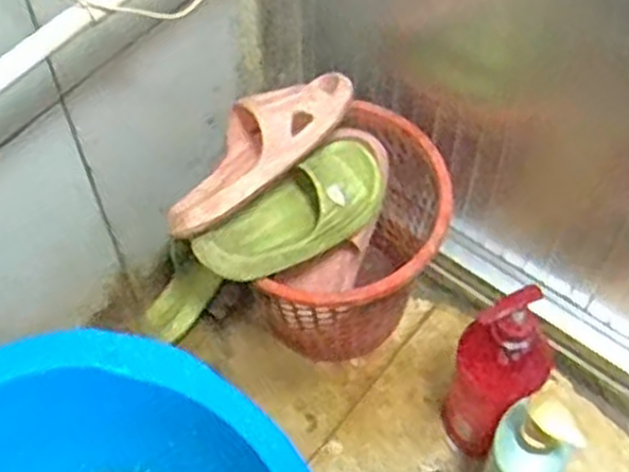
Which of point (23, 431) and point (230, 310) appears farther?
point (230, 310)

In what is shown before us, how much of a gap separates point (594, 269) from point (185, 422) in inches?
21.04

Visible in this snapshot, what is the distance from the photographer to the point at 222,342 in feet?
3.436

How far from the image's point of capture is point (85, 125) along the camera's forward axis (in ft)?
2.706

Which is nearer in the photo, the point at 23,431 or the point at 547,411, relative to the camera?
the point at 23,431

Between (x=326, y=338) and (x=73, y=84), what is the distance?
39.1 cm

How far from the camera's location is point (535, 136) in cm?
90.6

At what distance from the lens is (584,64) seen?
0.845 meters

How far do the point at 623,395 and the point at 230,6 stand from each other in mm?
613

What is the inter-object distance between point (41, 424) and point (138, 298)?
0.458m

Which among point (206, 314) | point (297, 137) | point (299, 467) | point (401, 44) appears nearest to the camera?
point (299, 467)

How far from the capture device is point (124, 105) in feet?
2.821

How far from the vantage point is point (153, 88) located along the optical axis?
2.903 ft

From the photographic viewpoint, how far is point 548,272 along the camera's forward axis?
0.986 meters

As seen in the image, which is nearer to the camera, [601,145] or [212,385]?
[212,385]

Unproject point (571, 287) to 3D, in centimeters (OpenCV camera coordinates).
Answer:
(29.5, 5.9, 98.0)

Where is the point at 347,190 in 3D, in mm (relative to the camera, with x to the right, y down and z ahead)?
(34, -47, 862)

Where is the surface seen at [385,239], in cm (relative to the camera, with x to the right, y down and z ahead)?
(9.2, 0.4, 109.2)

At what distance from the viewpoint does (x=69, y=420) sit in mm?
630

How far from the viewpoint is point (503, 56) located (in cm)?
86.5

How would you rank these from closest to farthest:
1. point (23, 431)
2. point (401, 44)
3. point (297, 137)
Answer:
1. point (23, 431)
2. point (297, 137)
3. point (401, 44)

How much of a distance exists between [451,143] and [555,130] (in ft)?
0.386

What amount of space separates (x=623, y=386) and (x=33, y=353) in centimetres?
66.5
